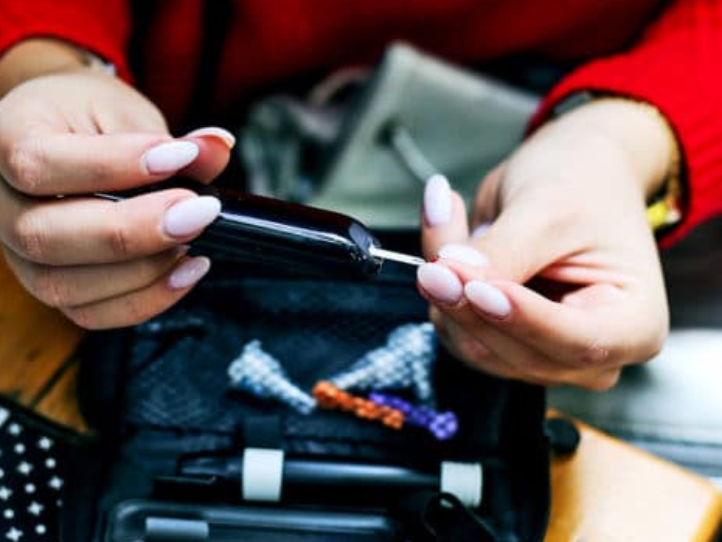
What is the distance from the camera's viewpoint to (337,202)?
77 cm

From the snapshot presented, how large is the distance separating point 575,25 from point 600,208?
274mm

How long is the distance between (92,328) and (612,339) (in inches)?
10.4

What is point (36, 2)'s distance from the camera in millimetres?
613

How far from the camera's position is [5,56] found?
594 millimetres

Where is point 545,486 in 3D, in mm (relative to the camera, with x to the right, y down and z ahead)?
(90, 106, 505)

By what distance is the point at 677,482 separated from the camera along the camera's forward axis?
54cm

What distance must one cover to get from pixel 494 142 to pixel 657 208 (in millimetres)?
155

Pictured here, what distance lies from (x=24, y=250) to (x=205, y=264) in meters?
0.09

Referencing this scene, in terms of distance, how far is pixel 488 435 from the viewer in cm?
53

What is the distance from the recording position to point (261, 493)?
0.50 metres

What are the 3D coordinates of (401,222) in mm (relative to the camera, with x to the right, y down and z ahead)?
(30, -36, 768)

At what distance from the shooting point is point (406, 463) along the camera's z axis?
0.52 meters

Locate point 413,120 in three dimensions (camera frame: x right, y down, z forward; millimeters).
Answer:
(38, -107, 735)

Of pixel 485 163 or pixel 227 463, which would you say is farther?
pixel 485 163

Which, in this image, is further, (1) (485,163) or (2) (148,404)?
(1) (485,163)

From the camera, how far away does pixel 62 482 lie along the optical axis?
0.52 m

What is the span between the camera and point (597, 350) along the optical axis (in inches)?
20.5

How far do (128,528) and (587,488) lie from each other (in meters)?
0.23

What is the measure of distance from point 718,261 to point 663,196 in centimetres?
12

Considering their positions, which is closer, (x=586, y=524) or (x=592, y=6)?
(x=586, y=524)
